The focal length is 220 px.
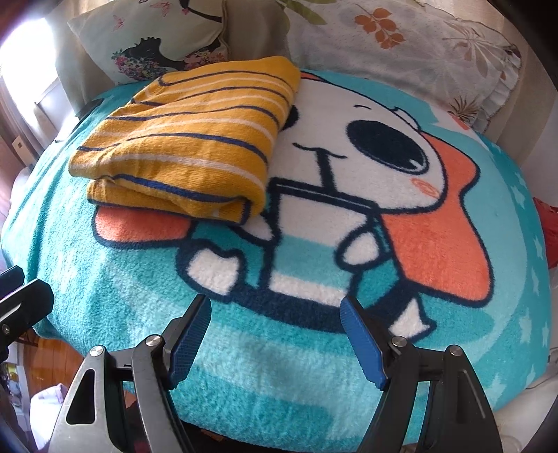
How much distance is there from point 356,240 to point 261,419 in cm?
14.7

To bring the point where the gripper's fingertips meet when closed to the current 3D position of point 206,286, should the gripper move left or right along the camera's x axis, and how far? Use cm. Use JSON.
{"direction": "left", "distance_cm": 5.0}

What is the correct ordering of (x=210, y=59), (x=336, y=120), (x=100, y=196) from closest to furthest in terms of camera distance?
(x=100, y=196) → (x=336, y=120) → (x=210, y=59)

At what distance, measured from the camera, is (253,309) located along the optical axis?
0.446 ft

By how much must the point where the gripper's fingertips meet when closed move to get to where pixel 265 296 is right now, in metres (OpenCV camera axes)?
(-0.008, 0.002, 0.011)

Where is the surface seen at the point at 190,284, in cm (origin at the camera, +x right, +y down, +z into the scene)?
(-6.0, 3.3, 14.3)

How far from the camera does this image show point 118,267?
0.145 metres

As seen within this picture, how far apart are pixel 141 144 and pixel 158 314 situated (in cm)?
12.5

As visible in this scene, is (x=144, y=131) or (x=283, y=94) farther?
(x=283, y=94)

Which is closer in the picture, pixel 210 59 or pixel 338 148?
pixel 338 148

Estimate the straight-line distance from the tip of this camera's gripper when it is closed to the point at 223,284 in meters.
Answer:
0.040

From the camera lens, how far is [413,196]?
0.177 meters

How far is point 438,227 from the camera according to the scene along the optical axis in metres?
0.162

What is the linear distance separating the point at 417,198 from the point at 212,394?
0.240 m

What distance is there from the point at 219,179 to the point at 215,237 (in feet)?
0.173

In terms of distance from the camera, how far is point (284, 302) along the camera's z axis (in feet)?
0.453

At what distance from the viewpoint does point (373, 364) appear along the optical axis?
67mm

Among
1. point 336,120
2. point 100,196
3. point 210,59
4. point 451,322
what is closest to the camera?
point 451,322

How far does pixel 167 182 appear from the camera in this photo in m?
0.127

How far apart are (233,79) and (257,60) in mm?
78

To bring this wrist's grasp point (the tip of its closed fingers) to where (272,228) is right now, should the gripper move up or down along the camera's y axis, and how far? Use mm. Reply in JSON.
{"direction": "up", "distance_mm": 44}

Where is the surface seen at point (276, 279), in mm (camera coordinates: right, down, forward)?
(0, 28, 145)

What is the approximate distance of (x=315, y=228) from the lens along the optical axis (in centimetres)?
16.2

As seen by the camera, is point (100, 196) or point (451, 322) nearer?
point (451, 322)

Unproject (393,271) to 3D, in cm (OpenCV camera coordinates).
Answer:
(9.1, 2.5, 14.6)

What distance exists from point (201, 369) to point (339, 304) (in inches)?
4.06

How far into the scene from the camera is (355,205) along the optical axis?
171 millimetres
